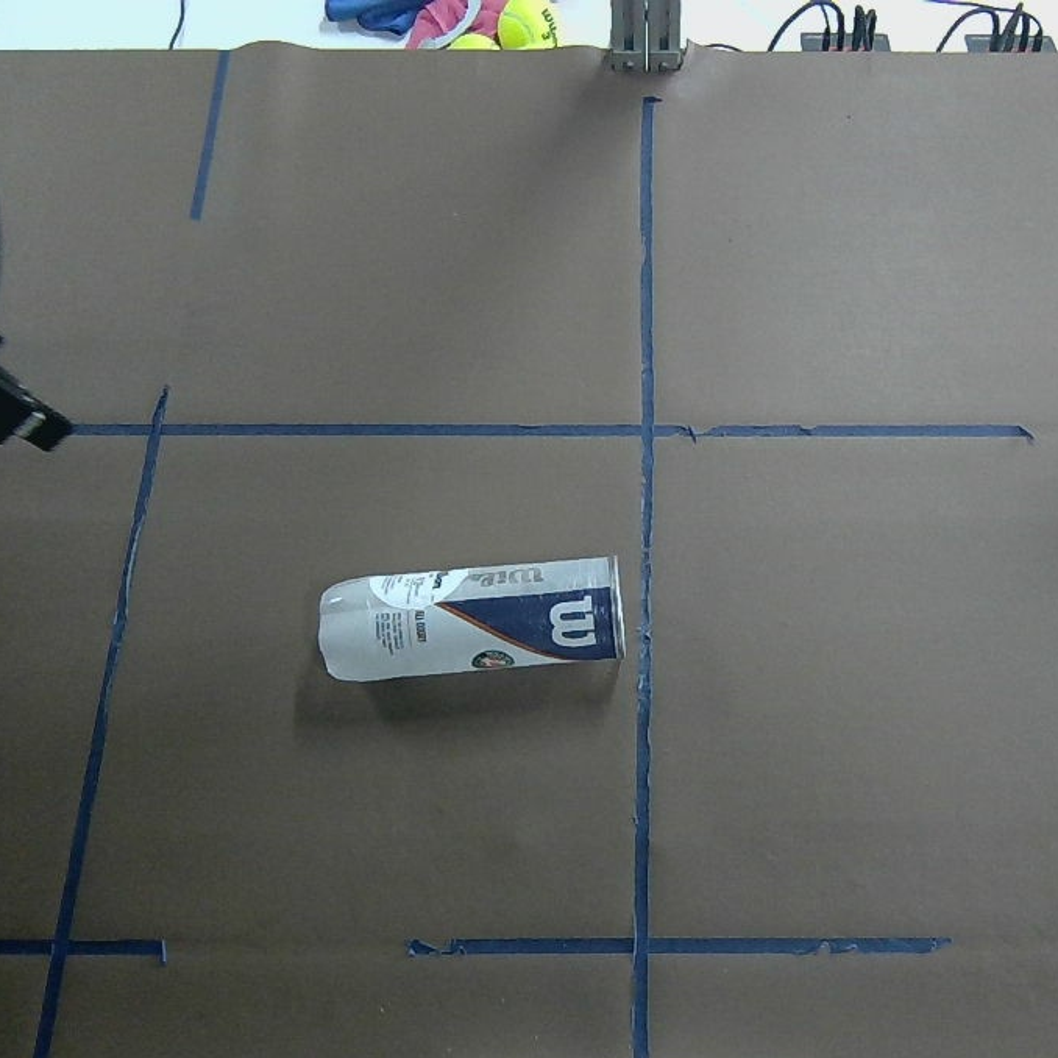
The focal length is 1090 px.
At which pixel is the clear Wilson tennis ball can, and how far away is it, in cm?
(467, 617), 76.2 cm
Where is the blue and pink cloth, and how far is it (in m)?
(429, 25), 1.162 m
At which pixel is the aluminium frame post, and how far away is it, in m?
(645, 35), 0.992 m
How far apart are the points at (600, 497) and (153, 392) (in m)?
0.38
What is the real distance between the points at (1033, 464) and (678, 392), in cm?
29.8
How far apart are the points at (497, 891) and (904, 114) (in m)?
0.77
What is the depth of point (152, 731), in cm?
80.3
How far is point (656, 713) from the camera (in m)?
0.82
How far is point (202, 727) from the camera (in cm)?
80.7
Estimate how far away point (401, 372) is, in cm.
91.5
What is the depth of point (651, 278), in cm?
94.6
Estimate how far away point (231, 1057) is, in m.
0.73
